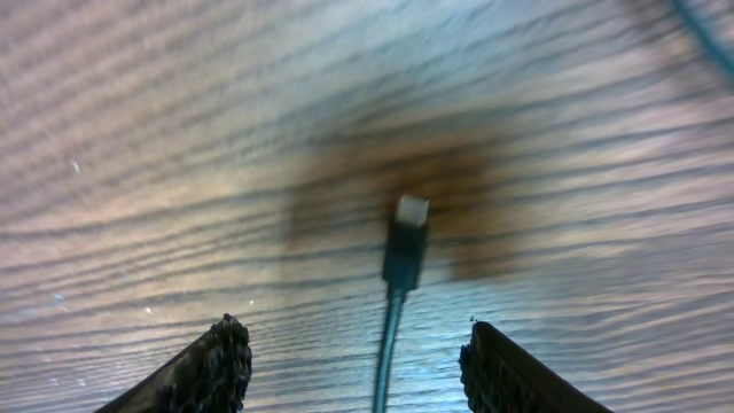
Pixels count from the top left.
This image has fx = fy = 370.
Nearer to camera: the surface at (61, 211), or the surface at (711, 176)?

The surface at (711, 176).

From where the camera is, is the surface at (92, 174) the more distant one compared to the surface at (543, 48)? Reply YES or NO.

YES.

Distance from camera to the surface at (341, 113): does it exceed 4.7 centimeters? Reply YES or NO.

YES.

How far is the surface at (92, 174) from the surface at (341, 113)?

Approximately 9.0 centimeters.

